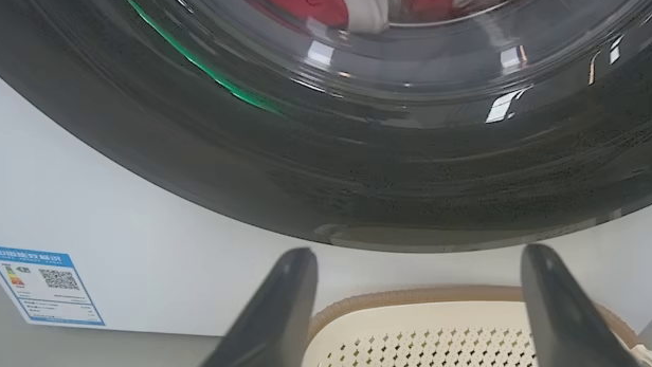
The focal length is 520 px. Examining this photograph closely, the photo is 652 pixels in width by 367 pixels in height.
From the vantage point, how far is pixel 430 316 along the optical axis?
446mm

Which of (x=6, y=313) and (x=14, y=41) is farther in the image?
(x=6, y=313)

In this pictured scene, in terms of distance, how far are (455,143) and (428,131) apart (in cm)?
1.9

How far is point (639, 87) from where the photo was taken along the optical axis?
28.7 centimetres

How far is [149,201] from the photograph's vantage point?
0.375m

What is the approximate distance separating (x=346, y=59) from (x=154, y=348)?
32.5 cm

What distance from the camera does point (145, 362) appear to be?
19.12 inches

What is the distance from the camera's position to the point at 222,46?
1.073 feet

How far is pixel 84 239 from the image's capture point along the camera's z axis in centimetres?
40.9

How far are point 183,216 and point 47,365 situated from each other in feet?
0.724

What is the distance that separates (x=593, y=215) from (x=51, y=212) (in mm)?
368

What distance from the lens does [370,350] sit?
0.458 m

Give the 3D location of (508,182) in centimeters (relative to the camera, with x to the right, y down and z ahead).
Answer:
(11.5, -0.1, 31.4)

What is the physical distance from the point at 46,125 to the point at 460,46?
26.2cm

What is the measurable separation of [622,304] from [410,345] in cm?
19.8

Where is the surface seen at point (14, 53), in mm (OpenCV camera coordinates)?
(-145, -61, 272)

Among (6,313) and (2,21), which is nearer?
(2,21)

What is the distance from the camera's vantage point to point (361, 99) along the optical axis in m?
0.328

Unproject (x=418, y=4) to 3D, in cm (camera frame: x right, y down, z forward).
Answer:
(6.2, -12.0, 34.8)

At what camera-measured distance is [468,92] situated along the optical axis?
32.8cm

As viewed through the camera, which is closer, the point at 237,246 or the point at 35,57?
the point at 35,57
